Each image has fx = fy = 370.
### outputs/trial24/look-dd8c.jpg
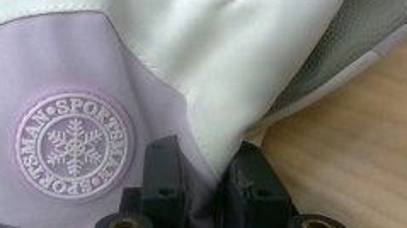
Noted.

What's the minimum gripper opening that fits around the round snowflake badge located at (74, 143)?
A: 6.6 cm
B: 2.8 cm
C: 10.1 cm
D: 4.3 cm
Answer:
B: 2.8 cm
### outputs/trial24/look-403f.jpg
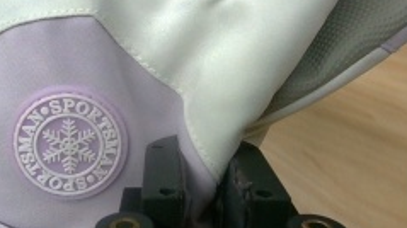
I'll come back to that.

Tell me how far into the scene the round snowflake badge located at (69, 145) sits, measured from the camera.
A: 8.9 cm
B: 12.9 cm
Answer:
A: 8.9 cm
